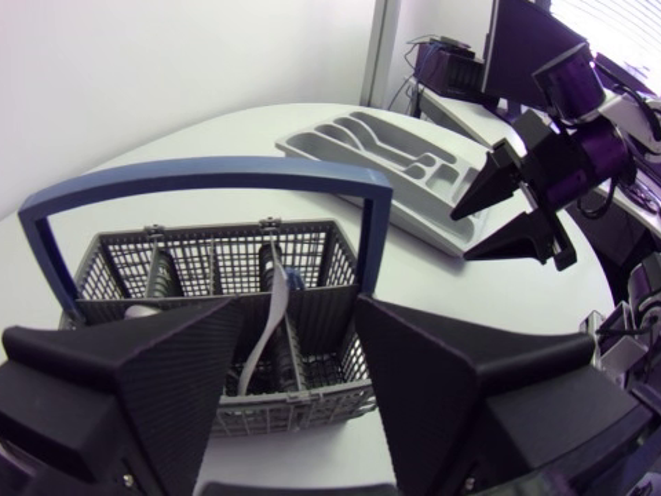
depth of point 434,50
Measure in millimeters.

1074 mm.

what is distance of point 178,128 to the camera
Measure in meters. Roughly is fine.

0.64 m.

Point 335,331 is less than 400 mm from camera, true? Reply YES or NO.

YES.

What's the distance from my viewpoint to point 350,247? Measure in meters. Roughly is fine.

0.25 m.

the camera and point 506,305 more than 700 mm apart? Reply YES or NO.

NO.

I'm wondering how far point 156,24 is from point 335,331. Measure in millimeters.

652 mm.

